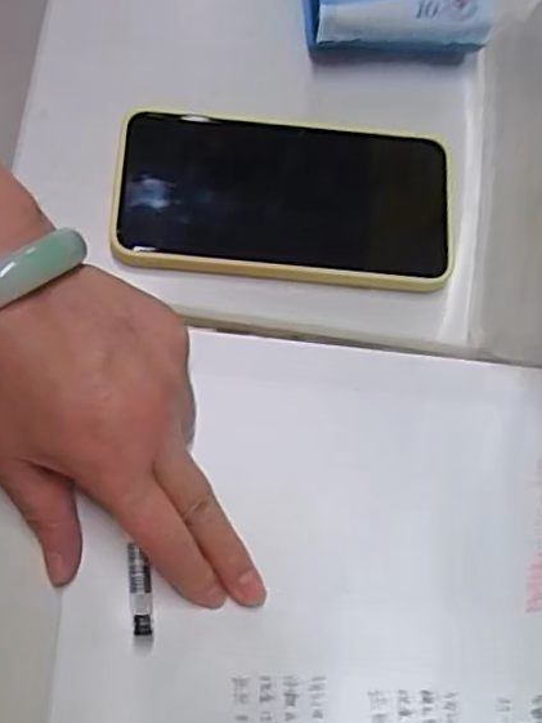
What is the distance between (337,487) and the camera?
338 mm

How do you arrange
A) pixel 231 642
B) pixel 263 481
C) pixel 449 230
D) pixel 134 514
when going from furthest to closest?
pixel 449 230 > pixel 263 481 > pixel 231 642 > pixel 134 514

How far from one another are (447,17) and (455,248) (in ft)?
0.388

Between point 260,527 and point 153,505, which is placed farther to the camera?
point 260,527

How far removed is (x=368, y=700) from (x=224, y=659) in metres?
0.061

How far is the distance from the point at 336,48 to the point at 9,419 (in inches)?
10.13

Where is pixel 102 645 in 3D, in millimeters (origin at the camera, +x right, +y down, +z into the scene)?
(-69, 116, 291)

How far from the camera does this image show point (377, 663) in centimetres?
31.0

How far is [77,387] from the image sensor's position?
0.262 metres

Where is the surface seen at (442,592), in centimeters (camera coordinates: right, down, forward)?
(7.2, 10.0, 32.7)

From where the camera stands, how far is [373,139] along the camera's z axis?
383mm

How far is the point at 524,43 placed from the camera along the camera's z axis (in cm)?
40.8

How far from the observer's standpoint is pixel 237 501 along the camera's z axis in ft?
1.076

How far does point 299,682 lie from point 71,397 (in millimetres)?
150

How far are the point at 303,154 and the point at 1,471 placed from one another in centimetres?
21.0

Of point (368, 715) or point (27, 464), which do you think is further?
point (368, 715)

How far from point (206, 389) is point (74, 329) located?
0.296ft

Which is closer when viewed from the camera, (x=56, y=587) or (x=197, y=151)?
(x=56, y=587)

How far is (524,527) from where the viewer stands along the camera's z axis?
0.340 meters

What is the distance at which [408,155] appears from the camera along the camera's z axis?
0.381 m

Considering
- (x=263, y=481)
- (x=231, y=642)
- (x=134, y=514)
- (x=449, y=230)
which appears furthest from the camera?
(x=449, y=230)

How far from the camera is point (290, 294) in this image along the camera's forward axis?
358 mm

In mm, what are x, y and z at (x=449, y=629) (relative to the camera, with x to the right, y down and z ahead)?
(74, 114, 320)
